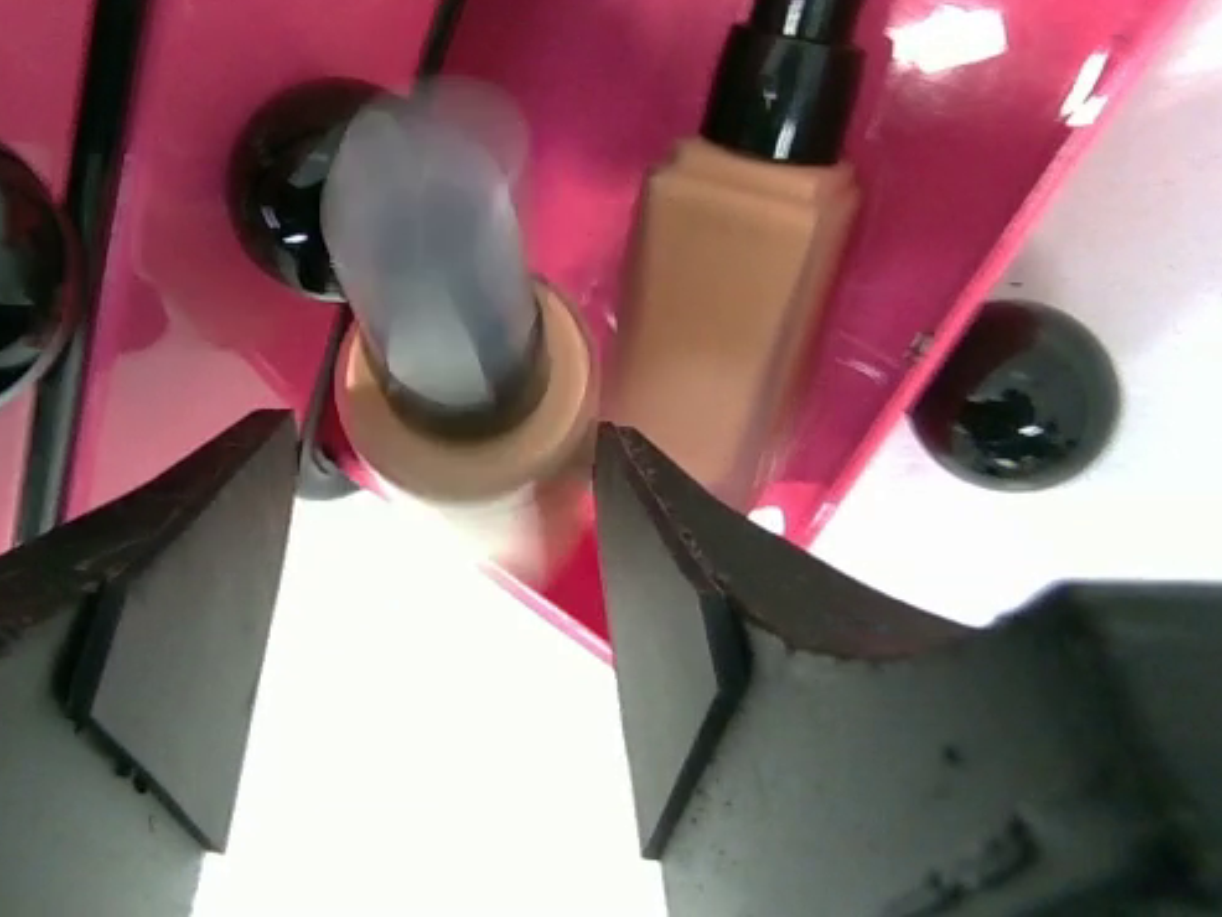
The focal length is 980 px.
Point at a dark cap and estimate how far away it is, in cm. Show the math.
Position in the image: (784, 87)
Edge pixels: (726, 43), (862, 73)
Span in pixels = √((862 - 726)² + (73 - 43)²) = 139 px
Real span ≈ 2.1 cm
Distance from the camera = focal length × real span / span in pixels = 980 × 2.1 / 139 = 14.8 cm
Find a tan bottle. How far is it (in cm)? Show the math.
Position in the image: (744, 216)
Edge pixels: (647, 182), (843, 245)
Span in pixels = √((843 - 647)² + (245 - 182)²) = 206 px
Real span ≈ 3.3 cm
Distance from the camera = focal length × real span / span in pixels = 980 × 3.3 / 206 = 15.7 cm
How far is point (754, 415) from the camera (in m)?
0.162
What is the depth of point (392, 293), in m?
0.109
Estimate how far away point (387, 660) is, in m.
0.294
